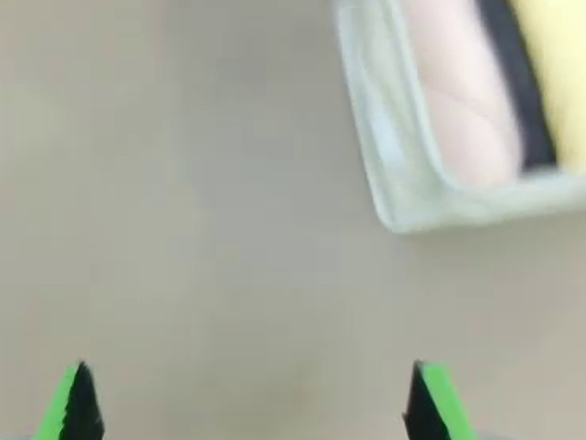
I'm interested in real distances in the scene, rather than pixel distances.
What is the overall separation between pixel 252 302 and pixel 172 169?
0.132 meters

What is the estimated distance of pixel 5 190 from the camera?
465 millimetres

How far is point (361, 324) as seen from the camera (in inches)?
19.04

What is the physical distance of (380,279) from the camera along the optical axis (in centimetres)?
49.0

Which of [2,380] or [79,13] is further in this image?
[79,13]

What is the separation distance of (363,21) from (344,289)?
221mm

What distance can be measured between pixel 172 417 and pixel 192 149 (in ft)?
0.755

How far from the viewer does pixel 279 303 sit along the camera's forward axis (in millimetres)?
478

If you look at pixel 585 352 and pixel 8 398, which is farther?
pixel 585 352

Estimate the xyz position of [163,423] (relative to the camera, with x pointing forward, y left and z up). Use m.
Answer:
(0.453, 0.107, -0.172)

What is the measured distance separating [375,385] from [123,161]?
11.47 inches

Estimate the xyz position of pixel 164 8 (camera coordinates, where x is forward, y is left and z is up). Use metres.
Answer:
(0.500, 0.117, 0.197)

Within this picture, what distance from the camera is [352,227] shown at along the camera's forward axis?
493 mm

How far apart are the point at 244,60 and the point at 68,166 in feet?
0.602

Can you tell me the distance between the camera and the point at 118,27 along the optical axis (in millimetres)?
493

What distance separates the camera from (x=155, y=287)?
468mm

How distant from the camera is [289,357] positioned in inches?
18.62

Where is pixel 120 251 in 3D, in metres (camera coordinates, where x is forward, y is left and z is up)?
(0.469, 0.146, -0.027)

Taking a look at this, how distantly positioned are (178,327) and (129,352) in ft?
0.155

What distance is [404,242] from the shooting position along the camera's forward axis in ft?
1.630

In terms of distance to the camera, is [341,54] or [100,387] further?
[341,54]
